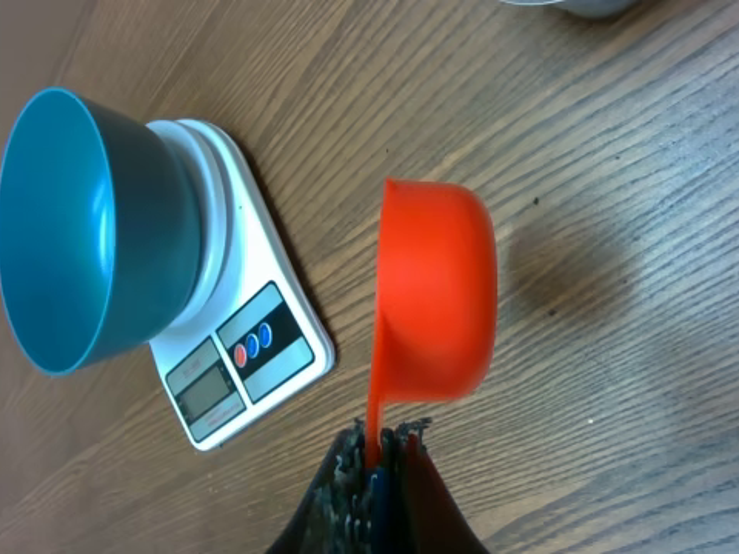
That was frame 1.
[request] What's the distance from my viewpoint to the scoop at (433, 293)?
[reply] 11.8 centimeters
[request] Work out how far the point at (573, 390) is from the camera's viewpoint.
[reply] 21.6 centimeters
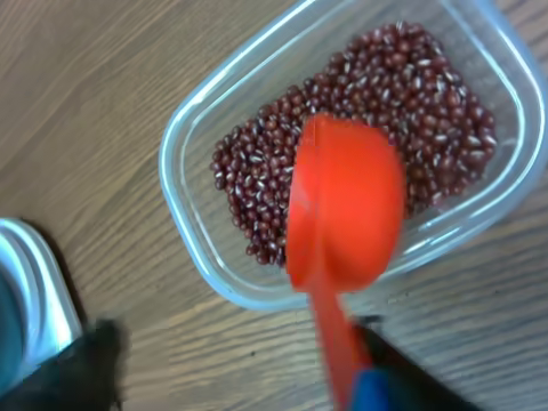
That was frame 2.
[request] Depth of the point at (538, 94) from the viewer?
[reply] 13.2 centimeters
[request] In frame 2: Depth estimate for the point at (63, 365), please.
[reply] 6.3 centimeters
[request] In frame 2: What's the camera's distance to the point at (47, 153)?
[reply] 33.3 centimeters
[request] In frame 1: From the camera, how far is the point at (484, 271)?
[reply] 12.3 centimeters
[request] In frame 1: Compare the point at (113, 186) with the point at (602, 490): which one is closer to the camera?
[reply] the point at (602, 490)
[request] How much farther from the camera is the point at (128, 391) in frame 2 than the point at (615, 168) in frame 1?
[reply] 9.4 centimeters
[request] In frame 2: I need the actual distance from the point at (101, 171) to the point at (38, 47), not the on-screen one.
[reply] 15.1 centimeters
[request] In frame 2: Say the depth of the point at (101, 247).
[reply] 30.8 centimeters
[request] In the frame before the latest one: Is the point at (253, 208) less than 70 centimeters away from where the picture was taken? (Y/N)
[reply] Y
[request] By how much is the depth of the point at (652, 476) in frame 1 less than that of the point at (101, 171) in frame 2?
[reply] 10.9 centimeters
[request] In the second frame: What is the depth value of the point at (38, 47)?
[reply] 33.6 centimeters
